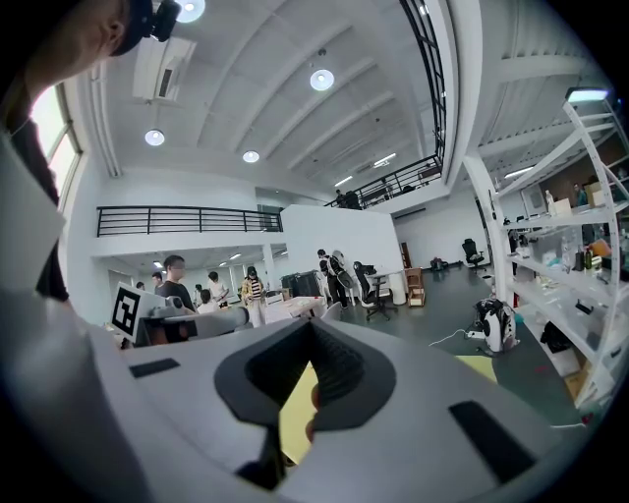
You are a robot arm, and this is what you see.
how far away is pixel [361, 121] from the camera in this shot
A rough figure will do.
approx. 4.8 m

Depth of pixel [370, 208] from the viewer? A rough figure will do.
approx. 4.9 m

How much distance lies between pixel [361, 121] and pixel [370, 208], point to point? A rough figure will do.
approx. 3.7 m

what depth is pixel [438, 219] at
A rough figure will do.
approx. 4.4 m

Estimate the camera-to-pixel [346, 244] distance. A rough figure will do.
approx. 4.1 m

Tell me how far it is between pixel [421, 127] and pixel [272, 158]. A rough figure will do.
approx. 6.3 m

